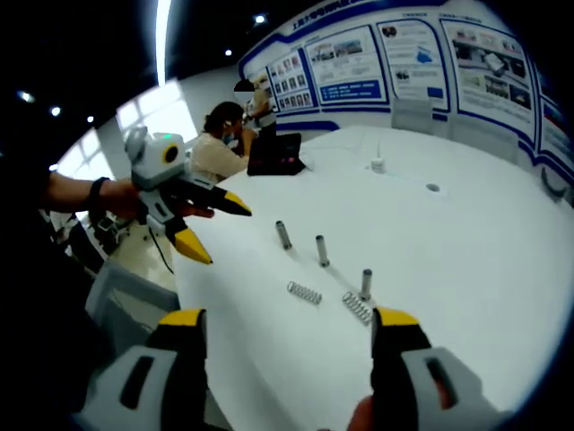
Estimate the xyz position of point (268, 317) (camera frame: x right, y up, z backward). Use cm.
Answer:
(-3.0, -13.3, -24.1)

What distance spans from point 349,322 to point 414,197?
0.32 meters

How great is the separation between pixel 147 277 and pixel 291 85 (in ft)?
11.56

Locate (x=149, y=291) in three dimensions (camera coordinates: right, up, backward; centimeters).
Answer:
(-26.2, -12.8, -26.2)

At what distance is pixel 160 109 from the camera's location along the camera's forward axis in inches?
114.48

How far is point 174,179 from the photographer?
223mm

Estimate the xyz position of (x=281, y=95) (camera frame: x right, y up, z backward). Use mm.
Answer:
(-166, 2403, -2979)

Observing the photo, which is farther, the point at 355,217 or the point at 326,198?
the point at 326,198

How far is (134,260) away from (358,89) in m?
3.76

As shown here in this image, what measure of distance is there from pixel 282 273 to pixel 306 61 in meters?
3.04

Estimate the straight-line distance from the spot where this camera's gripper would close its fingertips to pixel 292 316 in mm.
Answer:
127

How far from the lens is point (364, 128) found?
94.7 centimetres

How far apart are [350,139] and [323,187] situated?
0.48 meters

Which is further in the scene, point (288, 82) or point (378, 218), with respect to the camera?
point (288, 82)

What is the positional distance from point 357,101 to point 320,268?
247.5 centimetres

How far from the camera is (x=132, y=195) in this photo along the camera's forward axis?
0.19 metres

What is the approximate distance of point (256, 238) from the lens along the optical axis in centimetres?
39.1

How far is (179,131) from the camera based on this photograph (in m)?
3.40

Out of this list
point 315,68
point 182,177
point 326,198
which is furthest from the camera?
point 315,68

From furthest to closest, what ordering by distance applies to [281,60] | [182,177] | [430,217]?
1. [281,60]
2. [430,217]
3. [182,177]

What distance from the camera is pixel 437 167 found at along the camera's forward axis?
0.44 metres

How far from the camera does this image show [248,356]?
0.641 ft

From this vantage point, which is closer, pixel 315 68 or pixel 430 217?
pixel 430 217

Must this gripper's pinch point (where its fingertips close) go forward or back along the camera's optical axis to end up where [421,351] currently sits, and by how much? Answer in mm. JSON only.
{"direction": "back", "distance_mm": 73}

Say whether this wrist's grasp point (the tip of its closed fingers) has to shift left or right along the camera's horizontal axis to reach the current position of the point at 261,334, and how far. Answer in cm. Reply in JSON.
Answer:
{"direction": "left", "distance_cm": 4.2}

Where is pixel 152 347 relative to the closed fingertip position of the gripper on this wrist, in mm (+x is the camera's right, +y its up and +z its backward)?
(-69, 3, 69)

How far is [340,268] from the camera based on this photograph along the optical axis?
278mm
